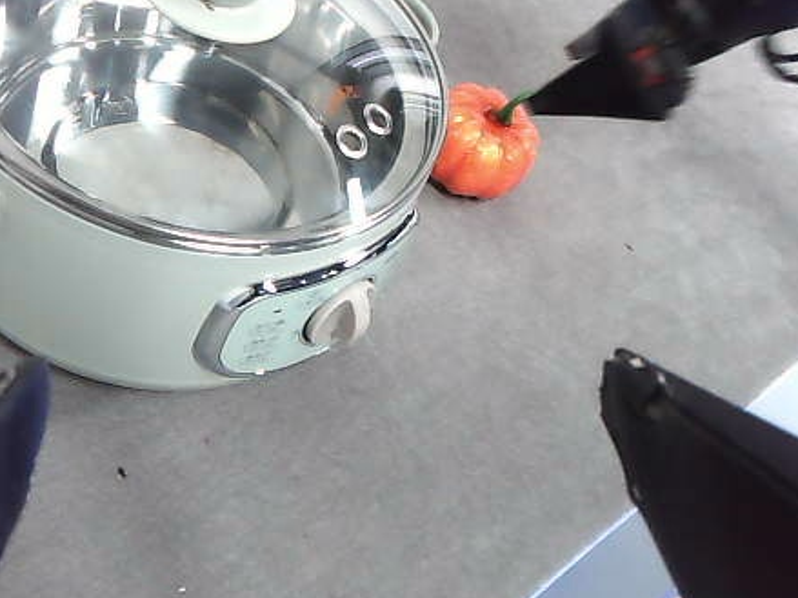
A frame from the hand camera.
Prompt: Tapping the lid on its left side as the camera sees it: will that move the lid away from the orange pumpkin? Return JSON.
Response: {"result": "no"}

Prompt: Sorting the lid and the orange pumpkin by pixel row counted from the top, smallest first, which ends up first in the list: the orange pumpkin or the lid? Return JSON.
Response: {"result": "the lid"}

Prompt: To keep the lid in view, which half of the photo should you cover, the right or left? Return JSON.
Response: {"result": "right"}

Prompt: Reading the image from its top edge downward, does the lid come after the orange pumpkin? Return JSON.
Response: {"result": "no"}

